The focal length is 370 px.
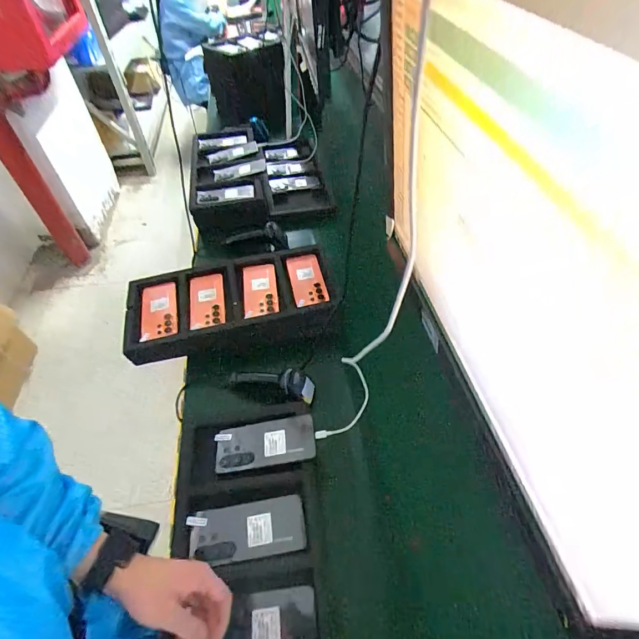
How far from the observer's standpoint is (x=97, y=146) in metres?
2.31

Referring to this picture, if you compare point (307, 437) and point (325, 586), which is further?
point (307, 437)

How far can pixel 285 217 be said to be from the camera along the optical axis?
1145 mm

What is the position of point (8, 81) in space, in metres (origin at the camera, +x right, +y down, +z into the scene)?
(-1.177, -0.898, 1.415)

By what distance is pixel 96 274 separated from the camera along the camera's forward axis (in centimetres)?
188.5

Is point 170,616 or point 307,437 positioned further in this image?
point 307,437

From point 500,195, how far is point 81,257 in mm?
2216

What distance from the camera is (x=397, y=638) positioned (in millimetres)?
472

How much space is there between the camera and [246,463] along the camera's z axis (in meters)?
0.62

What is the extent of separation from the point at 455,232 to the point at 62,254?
7.065 ft

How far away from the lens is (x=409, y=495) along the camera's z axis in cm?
55.2

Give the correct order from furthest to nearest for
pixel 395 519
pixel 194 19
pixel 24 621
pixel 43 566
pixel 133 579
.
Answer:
pixel 194 19
pixel 395 519
pixel 133 579
pixel 43 566
pixel 24 621

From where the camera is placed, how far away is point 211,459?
2.065ft

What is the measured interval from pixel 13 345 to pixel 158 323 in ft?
3.71

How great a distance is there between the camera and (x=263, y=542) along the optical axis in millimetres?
552

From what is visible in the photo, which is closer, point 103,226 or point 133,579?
point 133,579

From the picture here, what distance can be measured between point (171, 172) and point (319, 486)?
2.48m

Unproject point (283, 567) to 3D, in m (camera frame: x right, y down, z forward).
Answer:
(-0.051, 0.351, 0.529)

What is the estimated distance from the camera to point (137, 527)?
0.46m

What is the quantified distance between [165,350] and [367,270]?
18.55 inches

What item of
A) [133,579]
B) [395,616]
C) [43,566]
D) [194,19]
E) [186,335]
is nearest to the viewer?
[43,566]

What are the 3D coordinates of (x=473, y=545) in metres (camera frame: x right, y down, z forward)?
(0.202, 0.296, 0.491)

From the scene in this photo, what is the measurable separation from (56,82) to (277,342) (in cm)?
212.7
